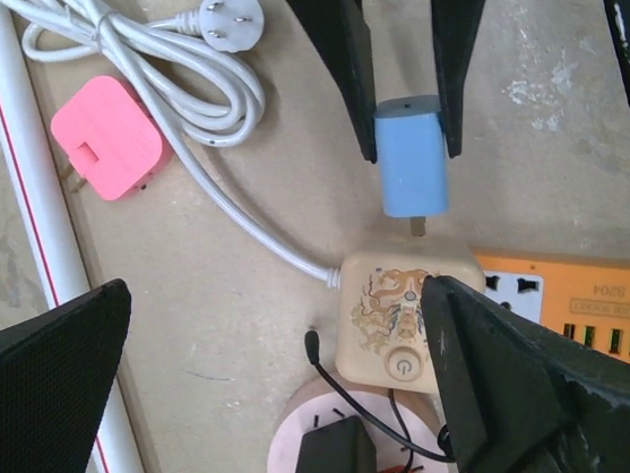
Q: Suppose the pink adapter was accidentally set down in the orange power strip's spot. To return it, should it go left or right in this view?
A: Left.
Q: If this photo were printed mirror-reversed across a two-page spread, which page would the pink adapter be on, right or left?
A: Right.
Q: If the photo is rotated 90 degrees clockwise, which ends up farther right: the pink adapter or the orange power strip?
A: The pink adapter.
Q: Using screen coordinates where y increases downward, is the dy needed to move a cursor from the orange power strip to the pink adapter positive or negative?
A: Negative.
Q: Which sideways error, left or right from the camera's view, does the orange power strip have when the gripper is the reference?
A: Right.
